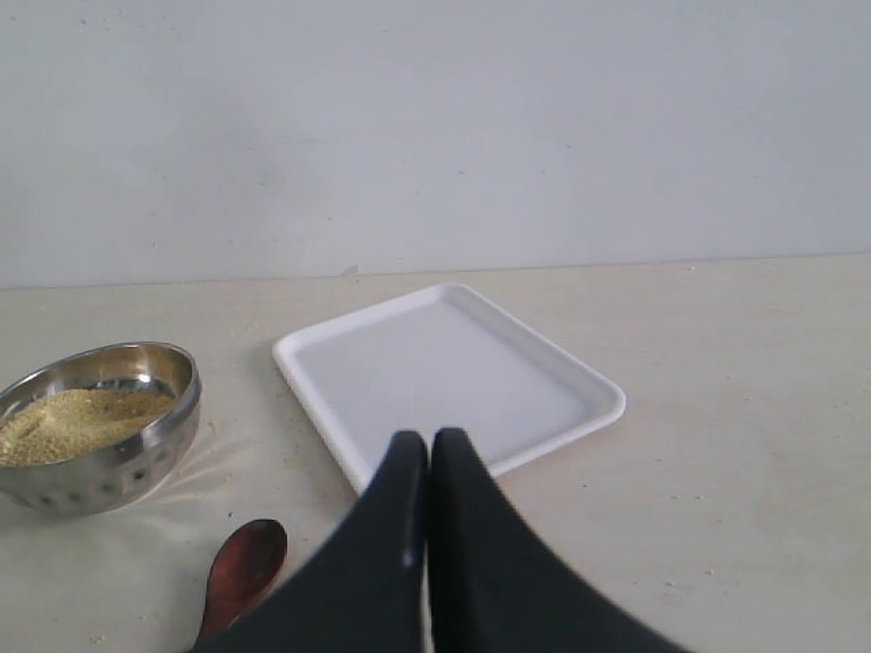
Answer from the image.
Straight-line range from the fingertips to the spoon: 30 cm.
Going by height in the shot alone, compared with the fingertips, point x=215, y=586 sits lower.
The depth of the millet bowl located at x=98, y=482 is 40 cm.
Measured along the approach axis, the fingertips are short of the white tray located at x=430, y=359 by 40 cm.
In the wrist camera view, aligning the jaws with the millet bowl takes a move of 19 cm left and 17 cm down.
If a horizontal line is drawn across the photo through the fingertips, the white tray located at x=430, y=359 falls above it.
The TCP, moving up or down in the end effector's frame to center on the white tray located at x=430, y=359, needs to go 17 cm down.
